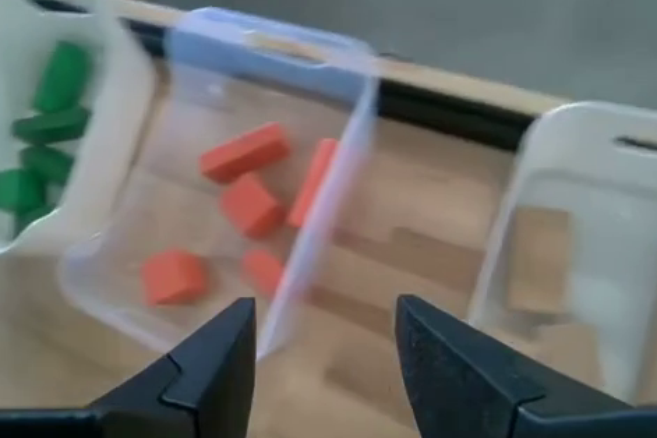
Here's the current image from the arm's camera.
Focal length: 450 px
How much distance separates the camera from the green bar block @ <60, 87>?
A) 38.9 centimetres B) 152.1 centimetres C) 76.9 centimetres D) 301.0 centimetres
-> A)
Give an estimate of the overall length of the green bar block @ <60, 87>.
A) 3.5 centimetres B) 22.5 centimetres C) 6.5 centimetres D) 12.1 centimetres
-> C)
